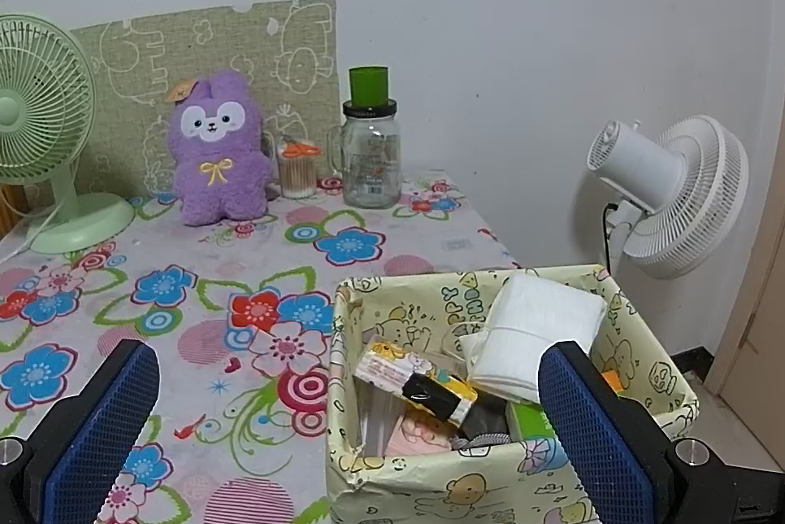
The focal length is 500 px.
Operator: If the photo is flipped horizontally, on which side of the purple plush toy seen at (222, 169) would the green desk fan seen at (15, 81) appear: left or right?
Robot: right
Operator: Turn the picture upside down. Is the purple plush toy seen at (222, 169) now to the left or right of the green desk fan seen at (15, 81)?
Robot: left
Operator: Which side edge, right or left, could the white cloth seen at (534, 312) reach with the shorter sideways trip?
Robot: right
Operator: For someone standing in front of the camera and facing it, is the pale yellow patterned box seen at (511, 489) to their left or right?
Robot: left
